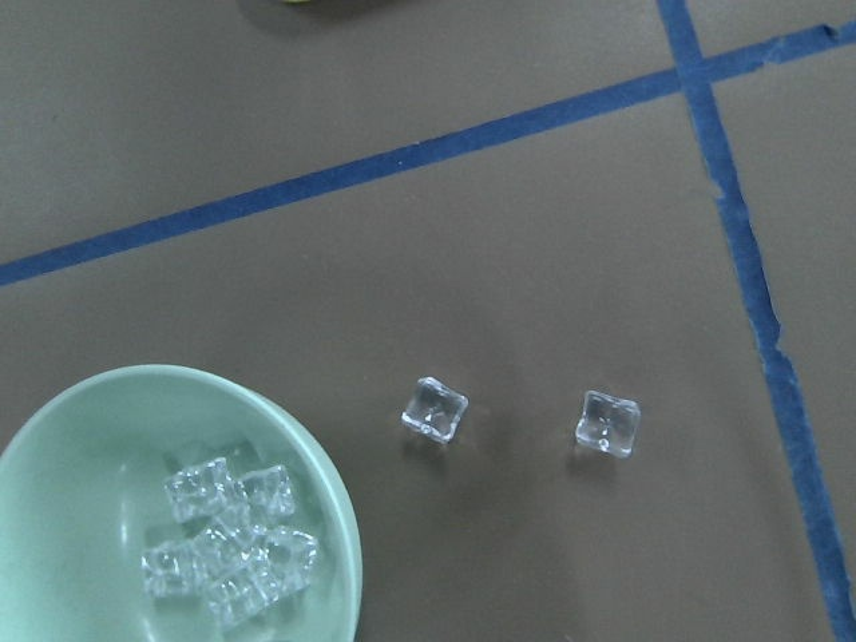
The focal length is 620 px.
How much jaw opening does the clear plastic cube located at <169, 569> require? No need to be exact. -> 0.02 m.
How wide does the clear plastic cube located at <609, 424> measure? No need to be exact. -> 0.02 m.
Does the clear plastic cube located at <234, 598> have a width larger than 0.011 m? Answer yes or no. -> Yes.
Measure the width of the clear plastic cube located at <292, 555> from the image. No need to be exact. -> 0.02 m.
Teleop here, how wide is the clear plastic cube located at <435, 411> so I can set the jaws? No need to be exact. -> 0.02 m.
